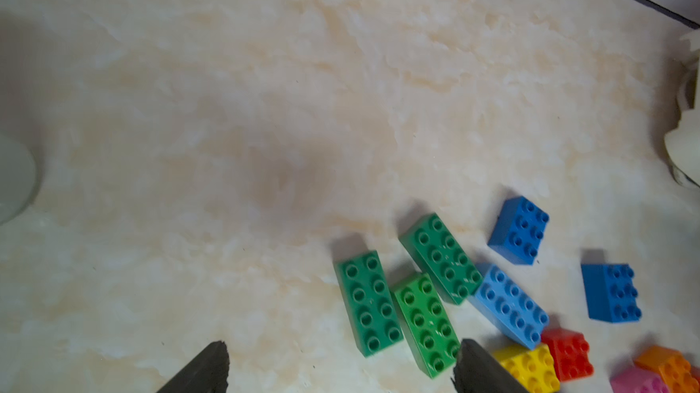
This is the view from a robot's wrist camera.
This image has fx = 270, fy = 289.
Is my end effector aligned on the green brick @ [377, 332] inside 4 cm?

No.

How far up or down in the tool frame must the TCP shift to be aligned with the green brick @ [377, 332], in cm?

6.8 cm down.

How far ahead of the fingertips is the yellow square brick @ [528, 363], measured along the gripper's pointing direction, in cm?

Around 6.7 cm.

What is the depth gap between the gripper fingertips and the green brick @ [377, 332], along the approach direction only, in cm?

Around 6.6 cm.

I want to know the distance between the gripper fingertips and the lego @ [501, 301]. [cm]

Around 16.9 cm.

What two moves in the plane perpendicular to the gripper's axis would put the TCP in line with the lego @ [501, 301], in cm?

12.6 cm right, then 6.6 cm down.

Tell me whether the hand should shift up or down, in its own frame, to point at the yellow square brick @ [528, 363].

Down.

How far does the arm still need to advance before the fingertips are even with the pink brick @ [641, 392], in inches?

Around 2.8 in.

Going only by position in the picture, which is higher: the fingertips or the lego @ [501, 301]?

The lego @ [501, 301].

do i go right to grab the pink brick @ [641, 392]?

Yes.

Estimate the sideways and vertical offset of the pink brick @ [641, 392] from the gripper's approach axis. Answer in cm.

25.7 cm right, then 14.5 cm down.

